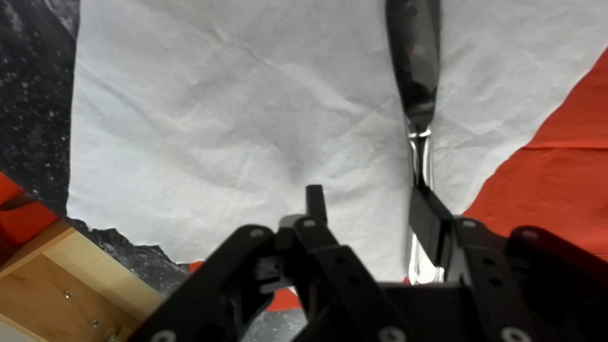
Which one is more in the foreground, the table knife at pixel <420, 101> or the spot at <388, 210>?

The table knife at pixel <420, 101> sits closer.

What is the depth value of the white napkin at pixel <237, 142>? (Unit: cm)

It's 16.7 cm away.

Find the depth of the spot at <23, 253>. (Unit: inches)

I'd say 14.4 in.

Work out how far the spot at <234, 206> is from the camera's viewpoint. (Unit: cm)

Roughly 18.7 cm from the viewpoint.

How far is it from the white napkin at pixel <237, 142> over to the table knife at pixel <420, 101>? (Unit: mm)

85 mm

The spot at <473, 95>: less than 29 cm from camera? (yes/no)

yes

